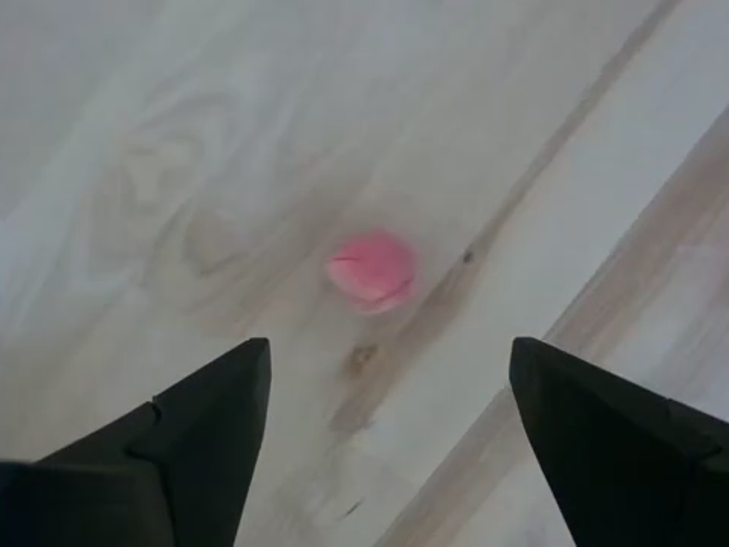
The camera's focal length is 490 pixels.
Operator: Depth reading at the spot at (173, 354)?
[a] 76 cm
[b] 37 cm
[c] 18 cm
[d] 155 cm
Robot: [c]
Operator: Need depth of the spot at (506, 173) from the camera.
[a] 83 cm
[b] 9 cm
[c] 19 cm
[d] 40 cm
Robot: [c]
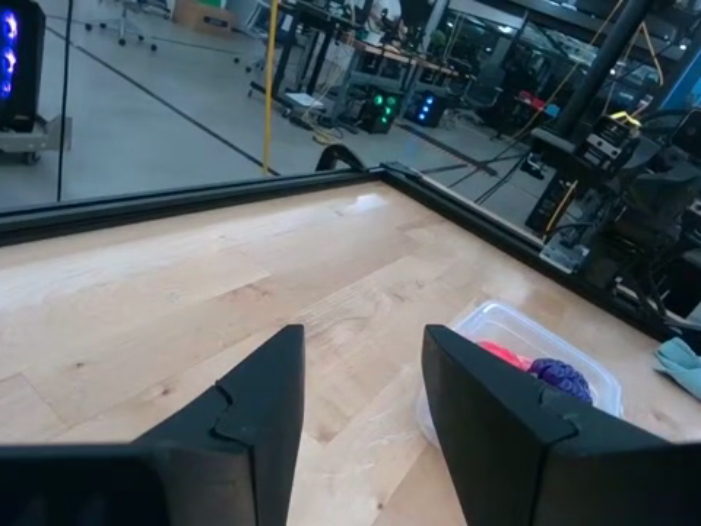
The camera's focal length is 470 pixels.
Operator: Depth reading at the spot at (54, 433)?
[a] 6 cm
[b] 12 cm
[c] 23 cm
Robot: [c]
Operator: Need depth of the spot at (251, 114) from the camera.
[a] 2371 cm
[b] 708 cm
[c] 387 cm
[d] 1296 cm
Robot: [c]
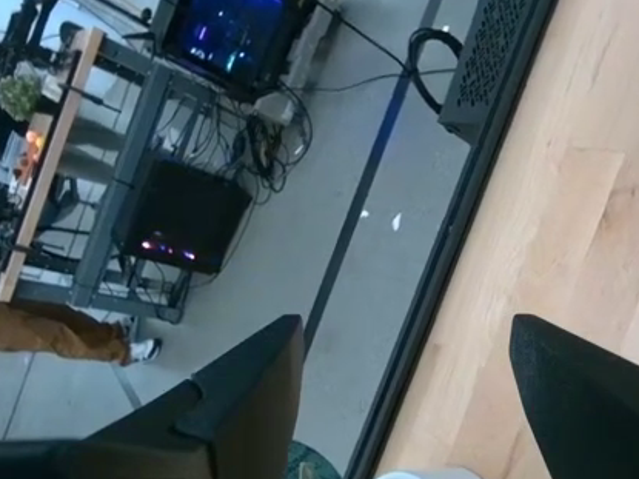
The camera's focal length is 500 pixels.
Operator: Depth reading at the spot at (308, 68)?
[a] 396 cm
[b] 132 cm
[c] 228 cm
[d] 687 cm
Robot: [c]
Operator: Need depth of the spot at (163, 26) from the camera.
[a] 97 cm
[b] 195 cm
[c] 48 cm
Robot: [b]
